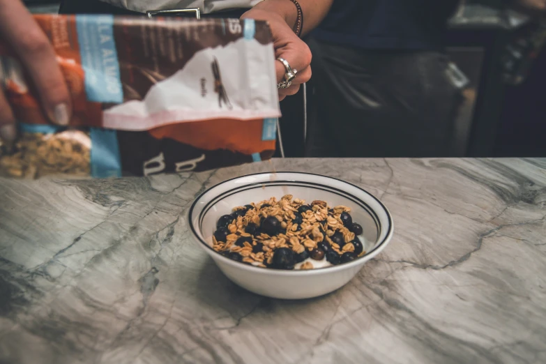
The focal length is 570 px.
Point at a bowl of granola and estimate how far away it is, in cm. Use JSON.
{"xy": [289, 232], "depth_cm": 43.8}
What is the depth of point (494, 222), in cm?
52.6
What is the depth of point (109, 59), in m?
0.360
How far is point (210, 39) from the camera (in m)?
0.369
